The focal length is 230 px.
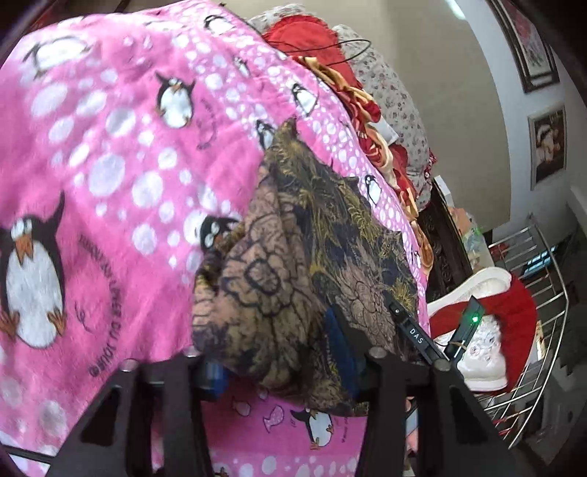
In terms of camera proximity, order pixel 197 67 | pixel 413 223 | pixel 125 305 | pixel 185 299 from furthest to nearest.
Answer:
1. pixel 413 223
2. pixel 197 67
3. pixel 185 299
4. pixel 125 305

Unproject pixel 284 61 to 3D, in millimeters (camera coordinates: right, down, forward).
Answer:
(1, -298, 260)

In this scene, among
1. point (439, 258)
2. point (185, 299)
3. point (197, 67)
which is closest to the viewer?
point (185, 299)

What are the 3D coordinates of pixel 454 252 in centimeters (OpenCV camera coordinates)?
(102.8, 1.2, 106.8)

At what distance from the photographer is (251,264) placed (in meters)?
0.096

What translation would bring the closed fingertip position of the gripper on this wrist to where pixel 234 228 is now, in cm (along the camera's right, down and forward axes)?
(-3.0, -4.8, 0.3)

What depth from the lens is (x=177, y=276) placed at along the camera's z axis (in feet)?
0.322

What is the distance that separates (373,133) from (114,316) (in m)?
0.555

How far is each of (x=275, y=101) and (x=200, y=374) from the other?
0.291 metres

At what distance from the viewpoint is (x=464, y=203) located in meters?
1.496

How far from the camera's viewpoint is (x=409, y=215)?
56.6 centimetres

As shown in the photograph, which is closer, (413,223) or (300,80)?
(300,80)

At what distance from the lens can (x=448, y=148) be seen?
3.717ft

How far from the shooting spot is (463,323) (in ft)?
0.644

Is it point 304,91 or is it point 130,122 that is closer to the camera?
point 130,122

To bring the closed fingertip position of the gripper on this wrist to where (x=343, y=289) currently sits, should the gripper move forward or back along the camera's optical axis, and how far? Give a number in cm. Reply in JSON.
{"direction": "forward", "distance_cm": 6.0}

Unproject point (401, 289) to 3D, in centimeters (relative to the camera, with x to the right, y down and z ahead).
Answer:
(20.1, 6.5, 34.2)

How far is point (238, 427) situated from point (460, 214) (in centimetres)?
200.3

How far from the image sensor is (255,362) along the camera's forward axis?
0.257ft

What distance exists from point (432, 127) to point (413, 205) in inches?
38.65

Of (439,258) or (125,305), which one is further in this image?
(439,258)

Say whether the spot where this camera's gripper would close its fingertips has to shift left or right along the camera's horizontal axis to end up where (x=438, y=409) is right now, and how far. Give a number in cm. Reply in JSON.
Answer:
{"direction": "right", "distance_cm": 4.8}

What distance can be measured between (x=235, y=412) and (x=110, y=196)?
12.3 cm

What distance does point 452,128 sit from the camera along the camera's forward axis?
1.004 m

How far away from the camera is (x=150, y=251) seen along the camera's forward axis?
0.090m

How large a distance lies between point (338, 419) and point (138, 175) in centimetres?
22.4

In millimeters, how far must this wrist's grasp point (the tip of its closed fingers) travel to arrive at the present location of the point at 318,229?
80
